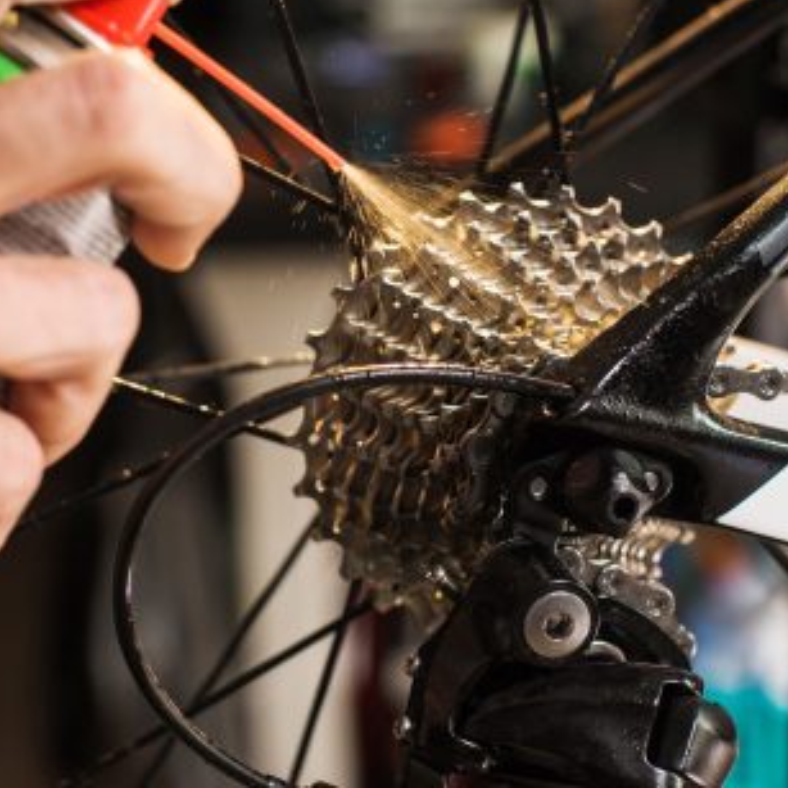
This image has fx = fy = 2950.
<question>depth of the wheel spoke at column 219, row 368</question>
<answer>840 millimetres</answer>
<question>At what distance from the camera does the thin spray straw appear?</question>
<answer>676 millimetres</answer>
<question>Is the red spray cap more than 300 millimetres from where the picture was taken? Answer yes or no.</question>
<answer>yes</answer>
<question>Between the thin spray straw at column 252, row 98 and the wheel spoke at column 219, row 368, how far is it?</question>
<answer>178 millimetres</answer>
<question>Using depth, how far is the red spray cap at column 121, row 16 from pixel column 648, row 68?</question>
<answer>310 millimetres</answer>
